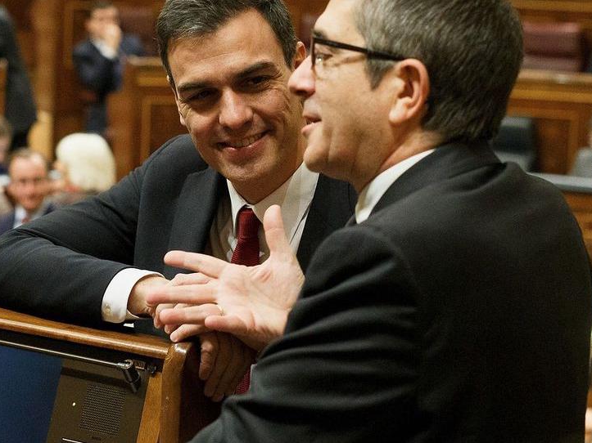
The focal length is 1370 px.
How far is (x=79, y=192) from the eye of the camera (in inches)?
219

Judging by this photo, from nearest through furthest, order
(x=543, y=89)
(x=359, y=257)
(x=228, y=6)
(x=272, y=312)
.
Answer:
1. (x=359, y=257)
2. (x=272, y=312)
3. (x=228, y=6)
4. (x=543, y=89)

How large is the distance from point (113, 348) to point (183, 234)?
238mm

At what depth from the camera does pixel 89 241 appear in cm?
192

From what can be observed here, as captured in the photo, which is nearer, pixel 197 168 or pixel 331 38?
pixel 331 38

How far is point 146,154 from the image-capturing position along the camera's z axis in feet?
22.9

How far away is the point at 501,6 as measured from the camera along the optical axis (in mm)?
1341

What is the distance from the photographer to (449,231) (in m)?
1.23

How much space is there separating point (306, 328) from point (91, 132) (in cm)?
665

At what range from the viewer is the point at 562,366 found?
1.33 m

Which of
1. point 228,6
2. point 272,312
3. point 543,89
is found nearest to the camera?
point 272,312

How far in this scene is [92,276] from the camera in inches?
67.4

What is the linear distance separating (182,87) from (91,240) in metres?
0.26

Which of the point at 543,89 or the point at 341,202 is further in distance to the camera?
the point at 543,89

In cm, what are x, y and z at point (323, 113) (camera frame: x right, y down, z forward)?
(3, -11, 136)

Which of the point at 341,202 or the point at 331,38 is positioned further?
the point at 341,202

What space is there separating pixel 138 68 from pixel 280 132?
5282 mm

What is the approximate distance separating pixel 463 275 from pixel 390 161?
17 centimetres

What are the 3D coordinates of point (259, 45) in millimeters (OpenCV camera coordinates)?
(-48, -234, 1815)

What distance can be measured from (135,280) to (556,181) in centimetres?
471

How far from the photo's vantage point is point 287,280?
1509 millimetres

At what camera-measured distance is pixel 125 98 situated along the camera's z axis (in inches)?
278

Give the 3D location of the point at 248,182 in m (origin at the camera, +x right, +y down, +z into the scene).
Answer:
(-0.06, -0.05, 1.81)
